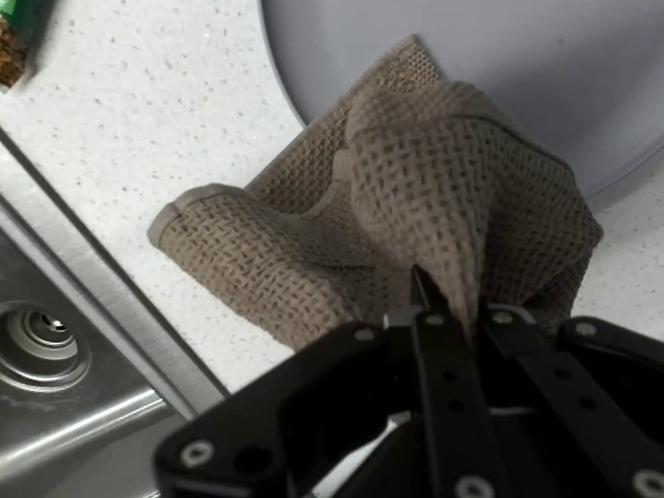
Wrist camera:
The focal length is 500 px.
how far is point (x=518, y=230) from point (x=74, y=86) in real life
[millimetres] 257 millimetres.
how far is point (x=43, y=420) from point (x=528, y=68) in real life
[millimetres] 600 millimetres.
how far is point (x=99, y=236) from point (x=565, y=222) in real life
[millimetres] 283 millimetres.
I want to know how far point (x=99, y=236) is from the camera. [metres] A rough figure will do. 0.34 metres.
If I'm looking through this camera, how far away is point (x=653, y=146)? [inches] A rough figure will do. 12 inches.
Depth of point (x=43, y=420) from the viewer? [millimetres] 576 millimetres.
